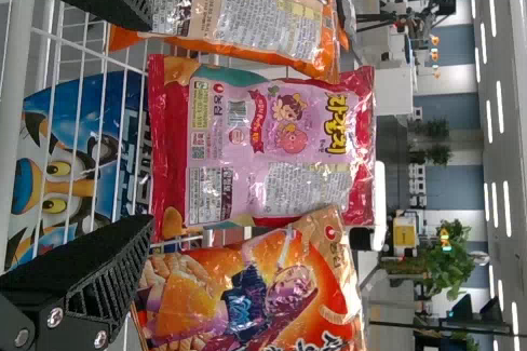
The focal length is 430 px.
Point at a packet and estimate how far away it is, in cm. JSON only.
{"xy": [259, 309], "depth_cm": 39.4}
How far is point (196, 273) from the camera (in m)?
0.379
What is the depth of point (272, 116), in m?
0.416
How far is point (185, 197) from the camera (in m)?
0.388
